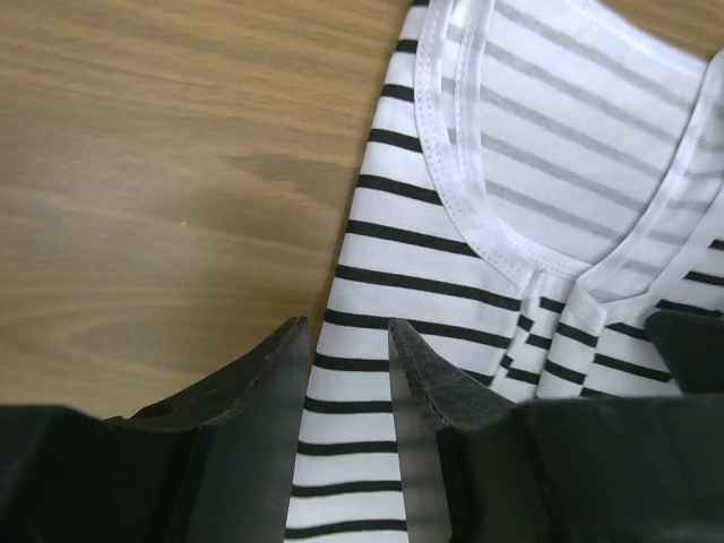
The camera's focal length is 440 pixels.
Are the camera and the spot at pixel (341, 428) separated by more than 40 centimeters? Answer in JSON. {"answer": false}
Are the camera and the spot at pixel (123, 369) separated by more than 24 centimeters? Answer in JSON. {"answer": false}
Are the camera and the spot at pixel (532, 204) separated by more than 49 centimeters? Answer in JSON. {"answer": false}
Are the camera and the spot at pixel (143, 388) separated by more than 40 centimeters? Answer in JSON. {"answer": false}
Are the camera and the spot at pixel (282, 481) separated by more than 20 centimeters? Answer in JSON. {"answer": false}
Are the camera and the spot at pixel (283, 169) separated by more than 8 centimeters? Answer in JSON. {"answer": true}
